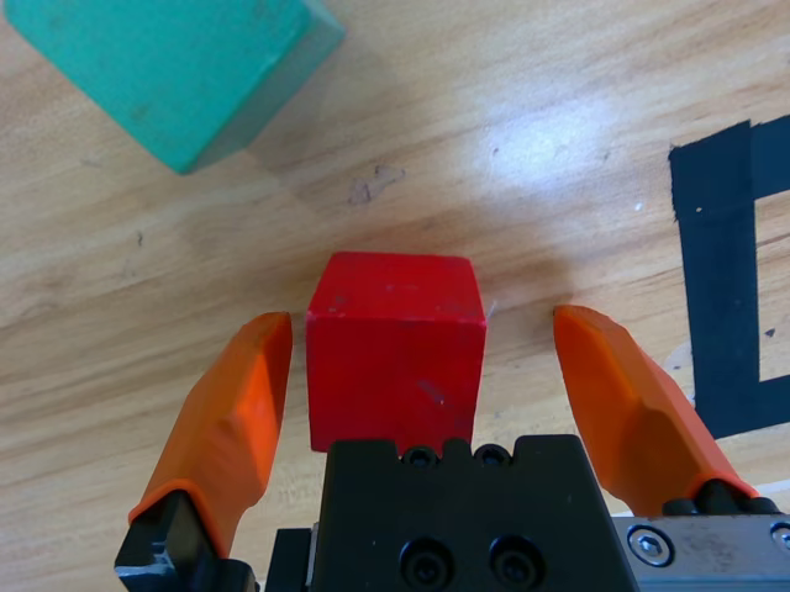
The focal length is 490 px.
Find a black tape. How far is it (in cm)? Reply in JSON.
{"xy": [736, 167], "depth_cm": 12.7}
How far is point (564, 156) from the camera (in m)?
0.127
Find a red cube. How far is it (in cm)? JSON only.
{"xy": [396, 321], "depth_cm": 10.4}
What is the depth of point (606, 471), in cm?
11.0
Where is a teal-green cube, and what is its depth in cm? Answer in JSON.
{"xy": [193, 74], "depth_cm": 8.5}
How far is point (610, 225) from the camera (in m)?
0.135
